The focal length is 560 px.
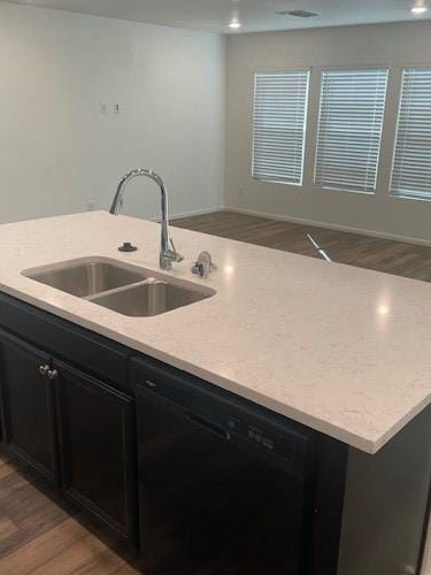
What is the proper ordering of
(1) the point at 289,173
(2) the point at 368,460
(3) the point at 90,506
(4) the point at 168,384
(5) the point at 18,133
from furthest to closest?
(1) the point at 289,173 > (5) the point at 18,133 > (3) the point at 90,506 > (4) the point at 168,384 > (2) the point at 368,460

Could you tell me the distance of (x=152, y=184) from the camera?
7.40 metres

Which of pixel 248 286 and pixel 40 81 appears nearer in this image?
pixel 248 286

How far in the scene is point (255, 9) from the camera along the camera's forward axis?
5418 mm

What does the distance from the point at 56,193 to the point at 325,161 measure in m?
3.38

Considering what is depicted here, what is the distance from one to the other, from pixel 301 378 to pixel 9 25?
561 cm

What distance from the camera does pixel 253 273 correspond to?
2.18 metres

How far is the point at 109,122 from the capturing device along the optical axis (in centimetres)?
676

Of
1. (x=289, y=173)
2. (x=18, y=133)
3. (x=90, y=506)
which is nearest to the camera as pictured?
(x=90, y=506)

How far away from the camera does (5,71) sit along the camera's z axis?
18.8 feet

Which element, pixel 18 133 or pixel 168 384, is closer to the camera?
pixel 168 384

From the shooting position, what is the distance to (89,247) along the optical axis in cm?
254

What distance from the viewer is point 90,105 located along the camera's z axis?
21.4ft

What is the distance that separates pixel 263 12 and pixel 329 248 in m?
2.54

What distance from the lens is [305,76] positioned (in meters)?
7.21

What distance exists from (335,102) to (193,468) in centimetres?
636

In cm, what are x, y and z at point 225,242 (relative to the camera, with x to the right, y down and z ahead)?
(5, -22, 268)

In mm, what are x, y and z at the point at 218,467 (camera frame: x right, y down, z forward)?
(9, 458, 1419)

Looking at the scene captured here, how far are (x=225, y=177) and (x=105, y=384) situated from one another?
6967mm

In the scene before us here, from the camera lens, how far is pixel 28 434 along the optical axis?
7.18 ft

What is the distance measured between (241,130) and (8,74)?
339 centimetres

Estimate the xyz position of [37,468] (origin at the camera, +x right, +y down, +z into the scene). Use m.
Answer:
(-0.70, 0.71, 2.19)
